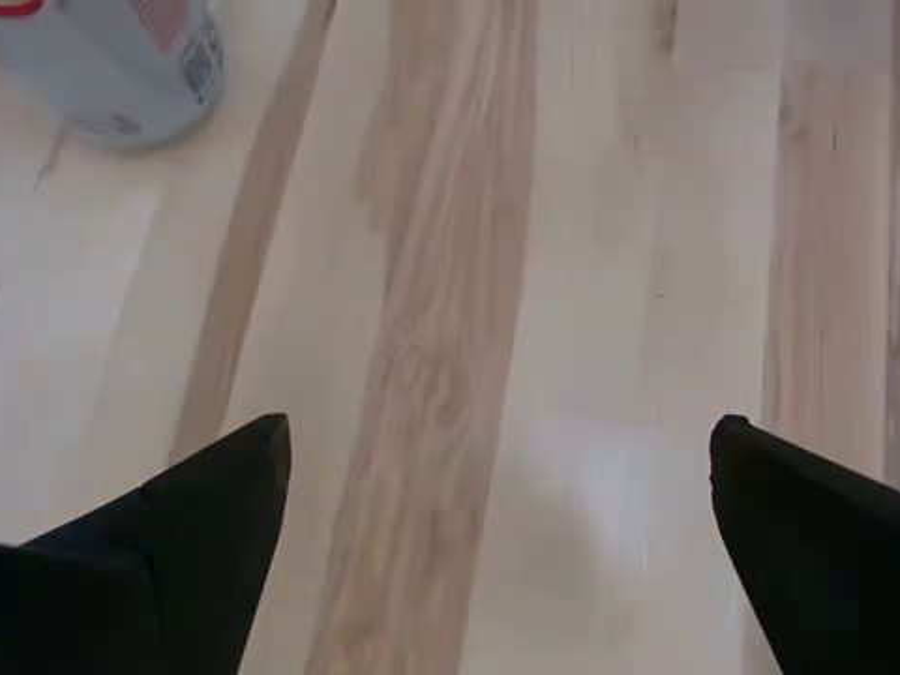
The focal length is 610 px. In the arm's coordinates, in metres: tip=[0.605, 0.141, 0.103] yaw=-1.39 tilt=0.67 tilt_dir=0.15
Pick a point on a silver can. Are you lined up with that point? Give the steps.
Silver can: pixel (102, 68)
Where the gripper would land if it went straight down: (472, 485)
Offset right in the image ≈ -0.110 m
Offset up in the image ≈ 0.115 m
Image right, in the arm's axes = (cos(yaw), sin(yaw)) = (cos(-1.39), sin(-1.39)) = (0.180, -0.984)
Image up, in the arm's axes = (-sin(yaw), cos(yaw)) = (0.984, 0.180)
Move = offset right × image right + offset up × image up = -0.110 × (0.180, -0.984) + 0.115 × (0.984, 0.180) = (0.093, 0.129) m
Target = tip + move = (0.605, 0.141) + (0.093, 0.129) = (0.698, 0.270) m
Distance to move = √(0.093² + 0.129²) = 0.159 m
Lined up (within 0.02 m)? 0.159 ≥ 0.02, so no
